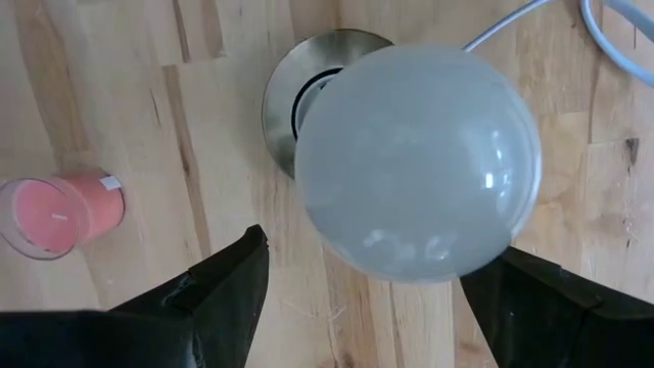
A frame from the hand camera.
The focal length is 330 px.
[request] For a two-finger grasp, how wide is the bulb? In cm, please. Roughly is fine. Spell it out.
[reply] Six centimetres
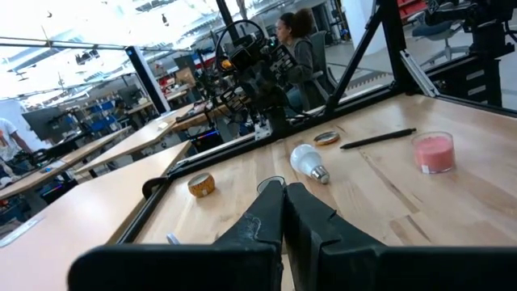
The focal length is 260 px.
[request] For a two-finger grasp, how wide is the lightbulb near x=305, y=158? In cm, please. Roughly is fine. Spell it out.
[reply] Five centimetres
